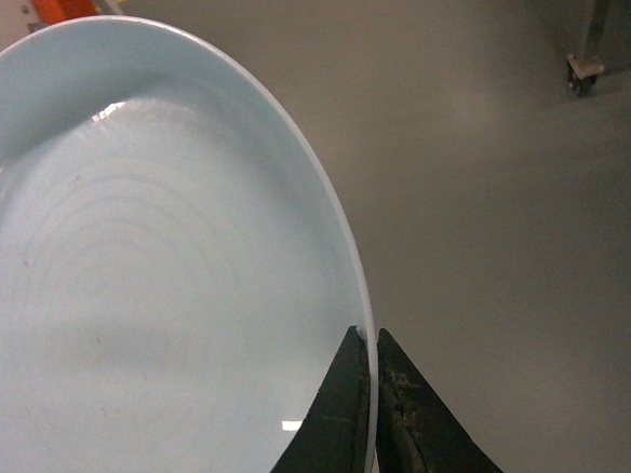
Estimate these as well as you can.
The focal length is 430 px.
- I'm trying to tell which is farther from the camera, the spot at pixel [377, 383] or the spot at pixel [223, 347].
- The spot at pixel [223, 347] is further away.
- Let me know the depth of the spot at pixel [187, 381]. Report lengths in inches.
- 4.9 inches from the camera.
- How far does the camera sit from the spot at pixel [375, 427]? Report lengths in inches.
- It's about 3.3 inches away.
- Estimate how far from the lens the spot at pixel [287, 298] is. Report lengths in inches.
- About 4.5 inches from the camera.
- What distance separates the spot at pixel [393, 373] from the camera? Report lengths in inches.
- It's about 3.1 inches away.
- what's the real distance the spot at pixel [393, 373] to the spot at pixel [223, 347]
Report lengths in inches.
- Straight line: 2.3 inches.
